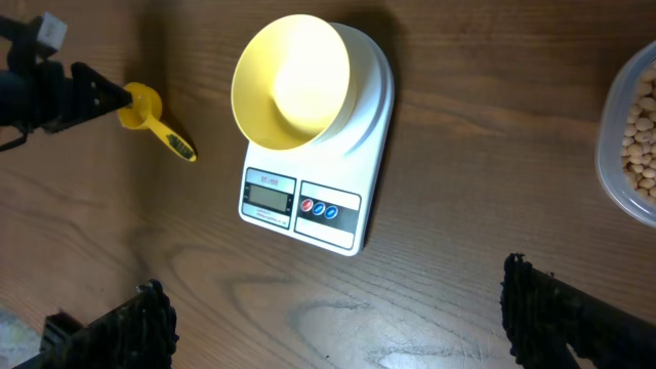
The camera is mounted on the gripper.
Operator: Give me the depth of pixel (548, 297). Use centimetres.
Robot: 7.4 cm
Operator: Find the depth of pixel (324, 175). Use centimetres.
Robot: 32.9 cm
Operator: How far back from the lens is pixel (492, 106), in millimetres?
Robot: 286 mm
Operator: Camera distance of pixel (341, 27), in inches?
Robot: 12.5 in
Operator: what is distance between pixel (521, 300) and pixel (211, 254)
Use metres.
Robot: 0.393 m
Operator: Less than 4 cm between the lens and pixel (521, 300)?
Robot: Nope
